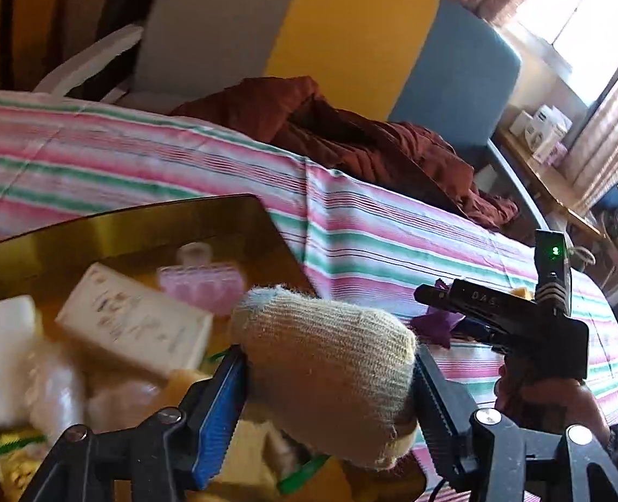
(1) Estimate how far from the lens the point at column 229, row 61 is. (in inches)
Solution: 30.5 inches
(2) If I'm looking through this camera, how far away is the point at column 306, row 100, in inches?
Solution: 21.8 inches
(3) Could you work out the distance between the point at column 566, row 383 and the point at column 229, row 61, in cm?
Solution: 94.3 centimetres
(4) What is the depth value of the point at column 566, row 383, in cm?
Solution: 17.0 centimetres
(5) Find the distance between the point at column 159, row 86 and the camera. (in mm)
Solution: 794 millimetres
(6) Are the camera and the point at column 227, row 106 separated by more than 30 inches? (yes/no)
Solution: no
